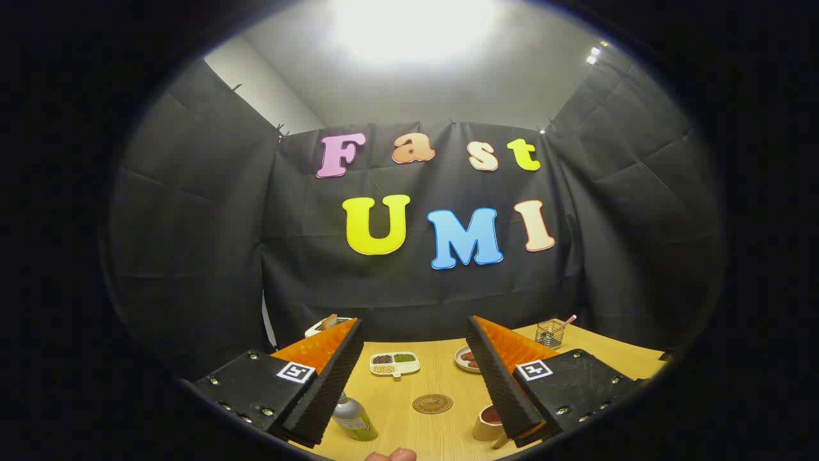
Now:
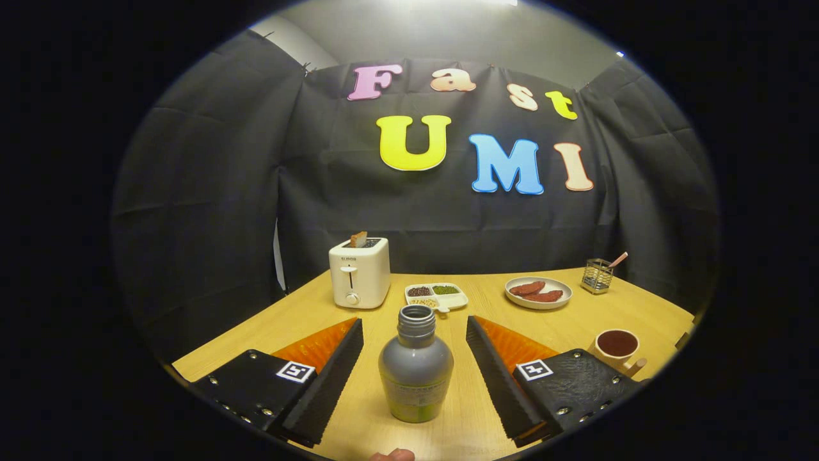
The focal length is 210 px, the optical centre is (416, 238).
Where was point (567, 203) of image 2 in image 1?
[528, 265]
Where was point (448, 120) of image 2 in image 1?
[407, 199]
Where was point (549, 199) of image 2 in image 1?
[509, 264]
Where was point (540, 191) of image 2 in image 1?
[499, 258]
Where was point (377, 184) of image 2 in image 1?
[347, 265]
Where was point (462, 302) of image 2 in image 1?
[415, 368]
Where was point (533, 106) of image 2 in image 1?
[494, 165]
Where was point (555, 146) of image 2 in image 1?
[515, 207]
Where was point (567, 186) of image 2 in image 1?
[527, 248]
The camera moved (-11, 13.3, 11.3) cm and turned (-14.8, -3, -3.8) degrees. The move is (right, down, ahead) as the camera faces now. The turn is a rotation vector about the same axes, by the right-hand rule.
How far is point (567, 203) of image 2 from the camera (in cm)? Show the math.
Match in image 1: (528, 265)
Lens distortion: too large to triangulate
Estimated depth ≈ 76.9 cm
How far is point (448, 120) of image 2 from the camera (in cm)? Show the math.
Match in image 1: (407, 199)
Lens distortion: too large to triangulate
Estimated depth ≈ 76.5 cm
